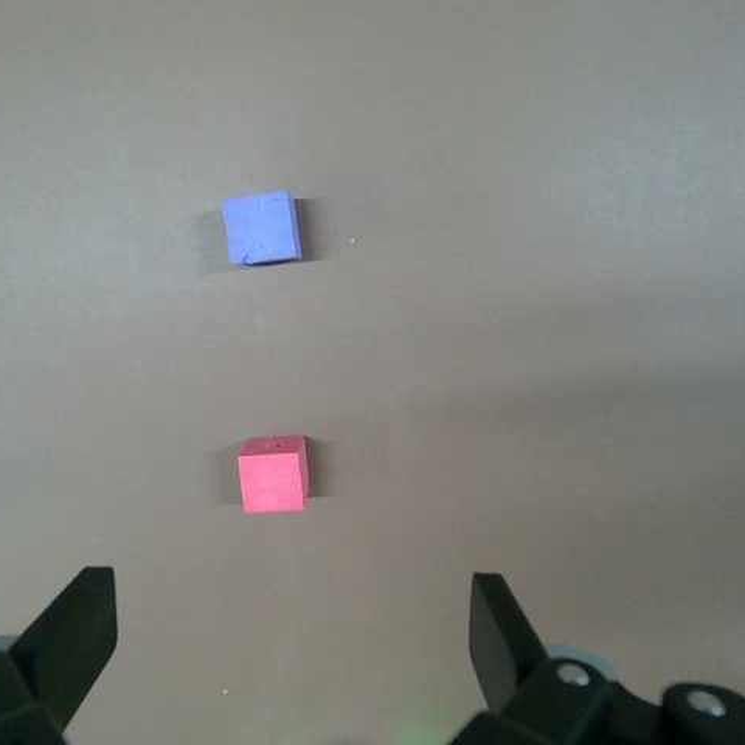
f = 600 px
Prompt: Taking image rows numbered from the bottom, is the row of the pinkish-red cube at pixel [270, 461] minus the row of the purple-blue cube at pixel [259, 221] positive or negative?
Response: negative

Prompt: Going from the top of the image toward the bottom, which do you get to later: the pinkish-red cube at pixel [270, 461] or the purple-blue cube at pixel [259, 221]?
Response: the pinkish-red cube

